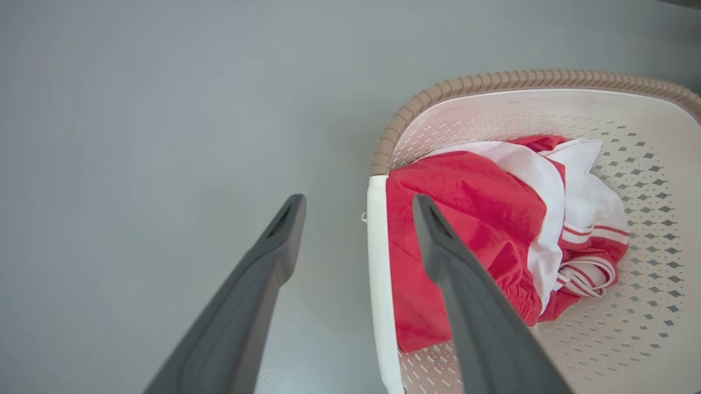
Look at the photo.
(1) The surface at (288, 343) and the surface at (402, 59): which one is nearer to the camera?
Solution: The surface at (288, 343)
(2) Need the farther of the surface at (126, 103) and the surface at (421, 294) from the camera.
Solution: The surface at (126, 103)
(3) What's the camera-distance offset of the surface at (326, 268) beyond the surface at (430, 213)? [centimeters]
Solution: ~18.2 centimeters
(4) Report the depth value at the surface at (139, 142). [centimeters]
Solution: ~26.4 centimeters
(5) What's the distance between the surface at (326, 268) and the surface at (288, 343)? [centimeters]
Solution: ~8.2 centimeters
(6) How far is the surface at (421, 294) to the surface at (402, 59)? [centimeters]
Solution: ~25.0 centimeters
